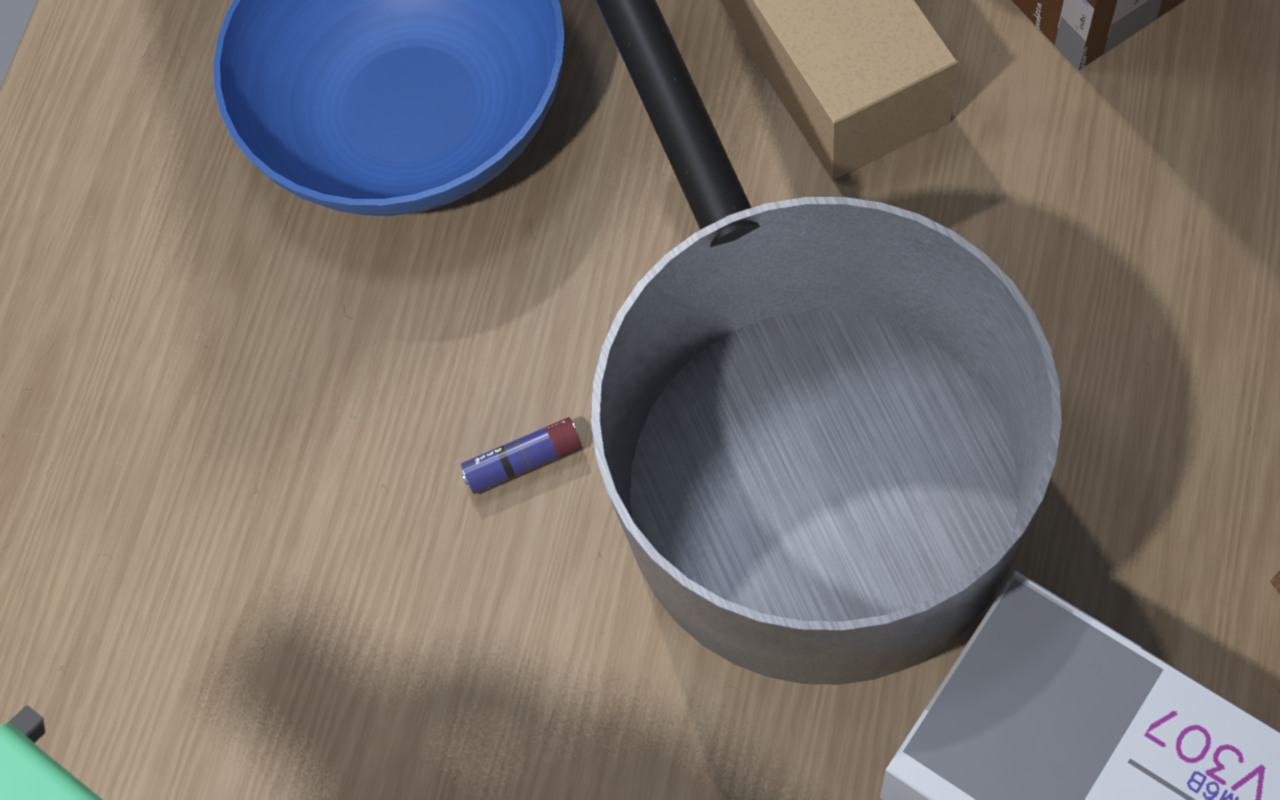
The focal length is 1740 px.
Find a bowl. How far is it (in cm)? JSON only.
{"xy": [386, 94], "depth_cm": 80.7}
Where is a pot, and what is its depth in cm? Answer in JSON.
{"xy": [815, 413], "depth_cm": 72.8}
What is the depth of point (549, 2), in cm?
76.9
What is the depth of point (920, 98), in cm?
74.5
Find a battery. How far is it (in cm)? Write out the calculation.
Location: (521, 455)
Edge pixels: (464, 480), (576, 431)
Span in pixels = √((576 - 464)² + (480 - 431)²) = 122 px
Real span ≈ 5.1 cm
Distance = focal length · real span / span in pixels = 1740 · 5.1 / 122 = 72.7 cm
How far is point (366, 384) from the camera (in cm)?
75.6
